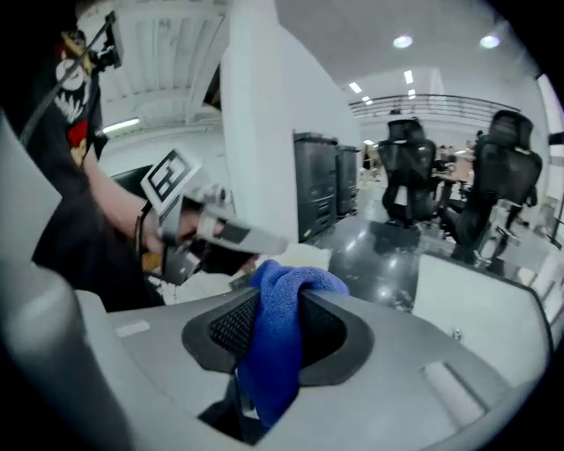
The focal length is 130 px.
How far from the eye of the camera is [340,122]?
7.322 feet

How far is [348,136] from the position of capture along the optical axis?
99.33 inches

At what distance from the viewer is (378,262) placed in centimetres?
25.0

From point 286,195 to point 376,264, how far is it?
584mm

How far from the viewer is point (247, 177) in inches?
26.15

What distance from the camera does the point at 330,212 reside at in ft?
4.233

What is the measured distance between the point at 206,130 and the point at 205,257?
4388mm

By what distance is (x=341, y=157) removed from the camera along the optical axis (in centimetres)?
135.7

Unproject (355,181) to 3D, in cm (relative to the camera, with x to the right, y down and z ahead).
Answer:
(103.0, -59.3, 167.3)

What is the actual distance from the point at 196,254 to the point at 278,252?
0.099 metres

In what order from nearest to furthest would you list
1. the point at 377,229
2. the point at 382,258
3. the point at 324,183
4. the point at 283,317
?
the point at 283,317, the point at 382,258, the point at 377,229, the point at 324,183

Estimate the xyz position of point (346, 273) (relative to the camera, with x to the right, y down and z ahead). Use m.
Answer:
(0.129, 0.099, 0.239)

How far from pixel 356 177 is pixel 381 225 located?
161.6 cm

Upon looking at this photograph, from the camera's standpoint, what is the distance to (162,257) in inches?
4.52

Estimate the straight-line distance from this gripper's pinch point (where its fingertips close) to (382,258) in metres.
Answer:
0.284

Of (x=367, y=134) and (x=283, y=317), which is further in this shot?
(x=367, y=134)

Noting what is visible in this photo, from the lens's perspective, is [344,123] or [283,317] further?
[344,123]

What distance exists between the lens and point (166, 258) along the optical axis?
11.7 cm

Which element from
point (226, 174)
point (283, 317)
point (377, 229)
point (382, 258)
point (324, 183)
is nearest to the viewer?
point (283, 317)

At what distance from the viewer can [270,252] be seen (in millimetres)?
151

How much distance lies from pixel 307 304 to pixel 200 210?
0.433 feet

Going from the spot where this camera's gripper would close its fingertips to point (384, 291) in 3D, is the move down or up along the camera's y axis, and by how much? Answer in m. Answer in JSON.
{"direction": "down", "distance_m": 0.066}

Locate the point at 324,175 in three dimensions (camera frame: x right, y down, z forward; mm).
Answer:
(382, -425, 1114)

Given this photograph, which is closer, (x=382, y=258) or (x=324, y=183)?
(x=382, y=258)

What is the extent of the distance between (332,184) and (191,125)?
3804 millimetres

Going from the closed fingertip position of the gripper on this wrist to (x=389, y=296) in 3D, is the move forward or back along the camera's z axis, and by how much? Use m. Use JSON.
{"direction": "forward", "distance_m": 0.065}

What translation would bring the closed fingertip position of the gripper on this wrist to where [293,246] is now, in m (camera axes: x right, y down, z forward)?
(0.024, -0.018, 0.094)
